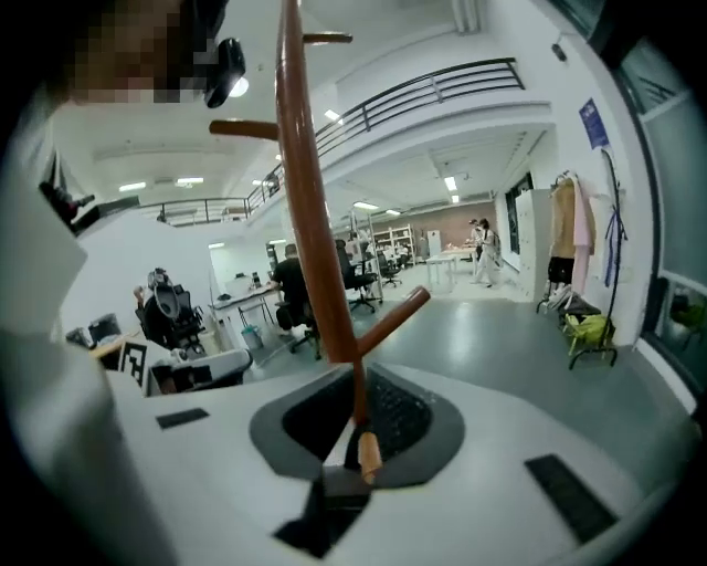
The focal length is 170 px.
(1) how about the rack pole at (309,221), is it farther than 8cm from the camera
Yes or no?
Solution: yes
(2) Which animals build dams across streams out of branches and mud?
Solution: Beavers build dams from branches and mud.
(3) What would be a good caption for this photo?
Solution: A brown pole with pegs stands in front of the camera in a bright, white-walled workspace where people are busy in the background.
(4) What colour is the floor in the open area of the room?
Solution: Grey-green
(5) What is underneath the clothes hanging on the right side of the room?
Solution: A bright yellow-green bag is under the hanging clothes.
